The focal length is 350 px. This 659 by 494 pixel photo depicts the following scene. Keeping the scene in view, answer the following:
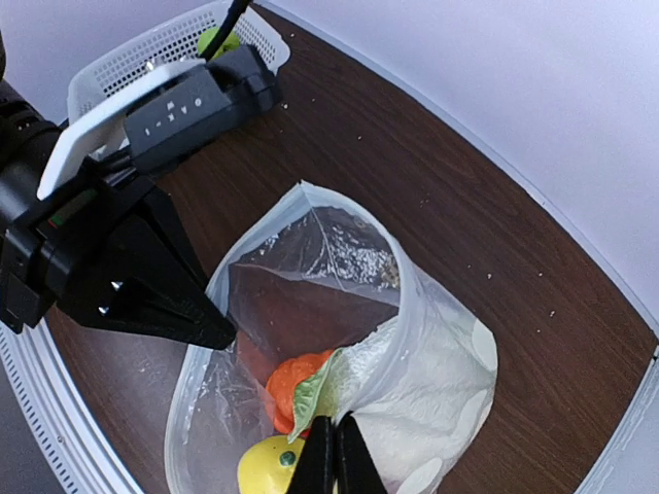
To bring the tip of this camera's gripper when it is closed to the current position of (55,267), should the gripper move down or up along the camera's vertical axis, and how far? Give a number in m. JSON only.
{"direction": "up", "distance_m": 0.047}

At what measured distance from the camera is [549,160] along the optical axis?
0.451 m

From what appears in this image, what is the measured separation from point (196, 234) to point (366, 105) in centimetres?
33.9

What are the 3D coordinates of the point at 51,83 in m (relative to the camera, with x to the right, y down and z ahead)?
(-0.594, -0.339, 0.511)

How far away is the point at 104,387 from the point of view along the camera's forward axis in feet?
1.238

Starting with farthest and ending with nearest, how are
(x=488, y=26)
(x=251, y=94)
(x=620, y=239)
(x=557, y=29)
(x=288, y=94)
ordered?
(x=288, y=94), (x=620, y=239), (x=488, y=26), (x=557, y=29), (x=251, y=94)

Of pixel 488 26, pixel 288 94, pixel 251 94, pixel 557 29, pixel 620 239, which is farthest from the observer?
pixel 288 94

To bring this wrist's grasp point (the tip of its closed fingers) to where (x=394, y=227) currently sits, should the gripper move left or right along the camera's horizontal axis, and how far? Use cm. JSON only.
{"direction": "right", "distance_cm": 7.9}

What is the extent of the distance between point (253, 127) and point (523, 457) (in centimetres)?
62.5

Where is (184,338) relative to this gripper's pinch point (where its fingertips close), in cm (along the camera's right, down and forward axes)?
(-7.5, -0.9, 6.4)

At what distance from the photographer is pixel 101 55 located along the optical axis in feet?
1.829

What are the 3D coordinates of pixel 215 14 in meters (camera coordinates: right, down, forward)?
(-0.225, -0.435, 0.537)

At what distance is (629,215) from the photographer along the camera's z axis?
381mm

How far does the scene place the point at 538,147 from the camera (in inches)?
17.88

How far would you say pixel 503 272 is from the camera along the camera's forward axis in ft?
1.458

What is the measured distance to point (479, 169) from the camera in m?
0.505

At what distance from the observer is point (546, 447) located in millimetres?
354

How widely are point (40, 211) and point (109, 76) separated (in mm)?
596

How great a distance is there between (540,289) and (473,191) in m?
0.175

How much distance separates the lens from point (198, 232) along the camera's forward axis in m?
0.462

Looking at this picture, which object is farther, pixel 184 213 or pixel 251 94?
pixel 184 213

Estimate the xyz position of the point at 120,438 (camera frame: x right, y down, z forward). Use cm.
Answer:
(-28.2, 25.7, 35.3)

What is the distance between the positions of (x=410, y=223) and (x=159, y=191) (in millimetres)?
371

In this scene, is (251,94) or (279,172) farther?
(279,172)

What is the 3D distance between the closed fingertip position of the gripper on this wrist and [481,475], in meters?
0.391

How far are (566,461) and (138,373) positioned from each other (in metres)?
0.594

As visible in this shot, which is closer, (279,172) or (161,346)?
(161,346)
